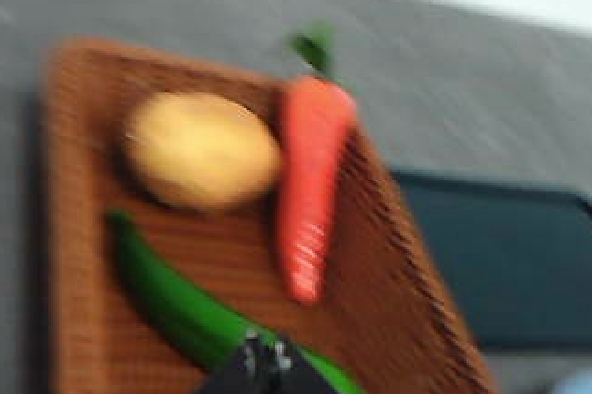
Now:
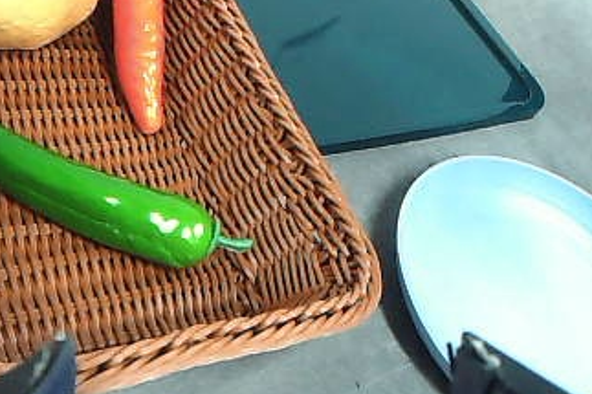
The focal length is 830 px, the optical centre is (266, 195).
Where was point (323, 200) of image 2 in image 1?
[474, 388]
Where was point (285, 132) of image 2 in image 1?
[438, 315]
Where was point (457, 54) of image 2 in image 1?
out of view
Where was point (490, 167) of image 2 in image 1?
out of view
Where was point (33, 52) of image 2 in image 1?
[206, 214]
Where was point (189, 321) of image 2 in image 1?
out of view
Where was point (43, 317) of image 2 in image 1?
out of view
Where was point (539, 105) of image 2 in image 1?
out of view
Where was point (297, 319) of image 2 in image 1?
out of view
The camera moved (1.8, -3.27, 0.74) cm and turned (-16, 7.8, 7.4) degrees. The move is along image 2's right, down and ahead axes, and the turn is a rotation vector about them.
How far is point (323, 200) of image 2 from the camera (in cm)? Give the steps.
In image 1: (474, 388)
Lens distortion: small
Without the rotation = (474, 388) rotated by (16, -7.8, -7.4) degrees = (361, 131)
Disparity in y = 131 − 200 = -69 px
Pixels from centre = 131 − 195 = -64 px
Depth = (focal length × move down − pixels from centre × move ahead) / disparity = (830 × (-3.27) − (-64) × 0.74) / (-69) = (-2714.1 − (-47.36)) / (-69) = -2666.74 / (-69) = 38.6 cm
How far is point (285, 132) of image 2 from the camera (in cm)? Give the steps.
In image 1: (438, 315)
Lens distortion: small
Without the rotation = (438, 315) rotated by (16, -7.8, -7.4) degrees = (321, 66)
Disparity in y = 66 − 132 = -66 px
Pixels from centre = 66 − 195 = -129 px
Depth = (focal length × move down − pixels from centre × move ahead) / disparity = (830 × (-3.27) − (-129) × 0.74) / (-66) = (-2714.1 − (-95.46)) / (-66) = -2618.64 / (-66) = 39.7 cm
